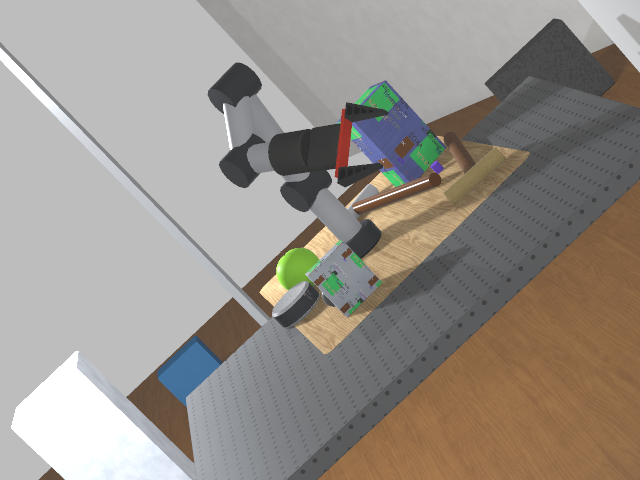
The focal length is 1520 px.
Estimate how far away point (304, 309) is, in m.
2.551
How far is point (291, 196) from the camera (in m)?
2.565
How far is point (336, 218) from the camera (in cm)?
257.1
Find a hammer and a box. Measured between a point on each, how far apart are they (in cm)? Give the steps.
Hammer: pixel (392, 195), depth: about 267.3 cm
Box: pixel (395, 136), depth: about 270.0 cm
Offset across the image: about 10.6 cm
Depth offset = 270.0 - 267.3 = 2.7 cm
Total distance = sqrt(offset across the image^2 + depth offset^2) = sqrt(10.6^2 + 2.7^2) = 10.9 cm
